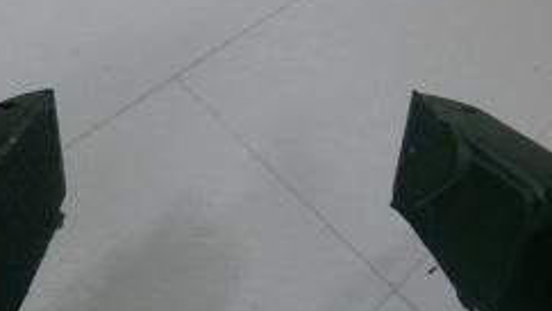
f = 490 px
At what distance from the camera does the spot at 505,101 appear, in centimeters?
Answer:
18.0 cm, roughly.
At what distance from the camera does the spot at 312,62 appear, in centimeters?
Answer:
17.5 cm, roughly.
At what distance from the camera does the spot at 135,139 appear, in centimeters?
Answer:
14.7 cm, roughly.
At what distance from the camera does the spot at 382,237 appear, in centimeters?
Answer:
14.6 cm, roughly.
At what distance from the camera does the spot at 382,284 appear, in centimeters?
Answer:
13.8 cm, roughly.
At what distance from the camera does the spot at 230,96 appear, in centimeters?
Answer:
16.1 cm, roughly.
